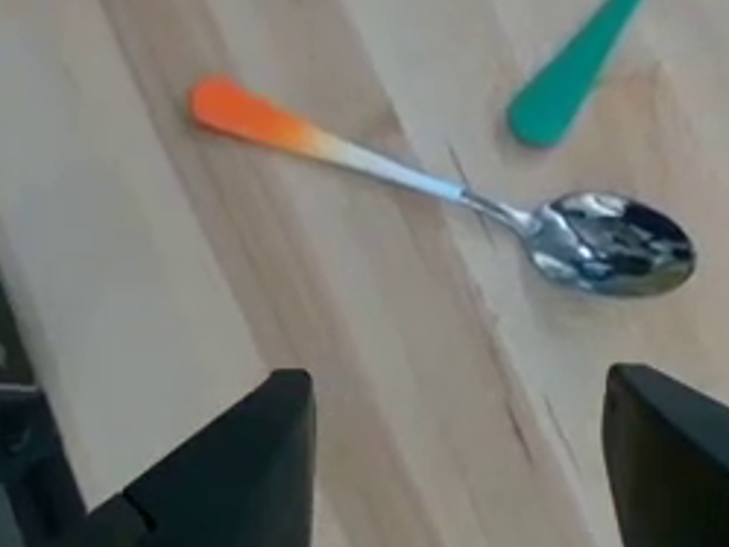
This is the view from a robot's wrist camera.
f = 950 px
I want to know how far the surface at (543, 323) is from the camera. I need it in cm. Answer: 31 centimetres
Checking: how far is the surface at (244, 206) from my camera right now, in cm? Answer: 32 centimetres
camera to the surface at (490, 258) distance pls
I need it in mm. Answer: 312 millimetres
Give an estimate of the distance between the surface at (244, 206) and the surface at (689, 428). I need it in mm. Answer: 243 millimetres
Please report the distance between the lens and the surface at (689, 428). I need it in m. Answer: 0.09 metres
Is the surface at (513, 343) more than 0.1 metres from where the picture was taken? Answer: yes
